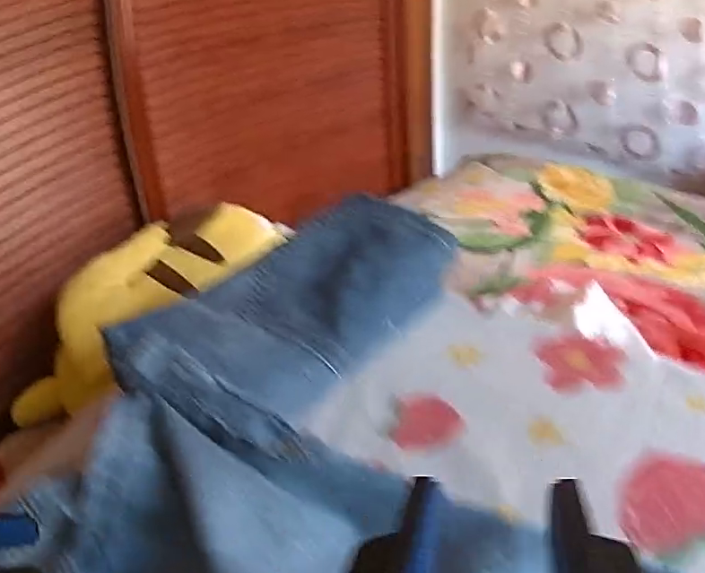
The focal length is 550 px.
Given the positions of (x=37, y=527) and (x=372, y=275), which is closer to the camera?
(x=37, y=527)

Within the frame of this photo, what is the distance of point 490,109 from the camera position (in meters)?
2.073

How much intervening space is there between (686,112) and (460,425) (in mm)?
1784

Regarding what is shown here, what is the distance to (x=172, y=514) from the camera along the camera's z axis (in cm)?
21.5

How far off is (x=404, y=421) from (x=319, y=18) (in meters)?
0.946

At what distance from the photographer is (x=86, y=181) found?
2.618 feet

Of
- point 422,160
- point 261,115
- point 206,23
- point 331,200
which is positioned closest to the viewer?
point 206,23

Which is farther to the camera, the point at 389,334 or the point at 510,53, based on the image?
the point at 510,53

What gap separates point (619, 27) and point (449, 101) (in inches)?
30.29

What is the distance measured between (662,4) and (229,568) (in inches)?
76.90

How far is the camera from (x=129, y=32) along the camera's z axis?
74.7 centimetres

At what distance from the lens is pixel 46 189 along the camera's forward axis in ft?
2.454

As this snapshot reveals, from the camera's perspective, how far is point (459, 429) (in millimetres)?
299

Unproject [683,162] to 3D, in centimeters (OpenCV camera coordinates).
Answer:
(111.7, -47.0, 165.4)

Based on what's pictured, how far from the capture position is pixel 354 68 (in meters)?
1.144

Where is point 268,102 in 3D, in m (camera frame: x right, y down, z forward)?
(-0.170, -0.344, 1.003)

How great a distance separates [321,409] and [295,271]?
0.389ft

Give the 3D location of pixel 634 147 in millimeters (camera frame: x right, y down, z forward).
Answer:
(971, -525, 1751)

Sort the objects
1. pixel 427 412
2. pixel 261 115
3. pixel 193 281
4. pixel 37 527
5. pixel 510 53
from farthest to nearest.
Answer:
pixel 510 53, pixel 261 115, pixel 193 281, pixel 427 412, pixel 37 527

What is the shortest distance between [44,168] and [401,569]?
84.5 centimetres

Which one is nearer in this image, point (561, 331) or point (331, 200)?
point (561, 331)

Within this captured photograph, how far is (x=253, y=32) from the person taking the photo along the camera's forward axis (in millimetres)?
922

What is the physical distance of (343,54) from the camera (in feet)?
3.617
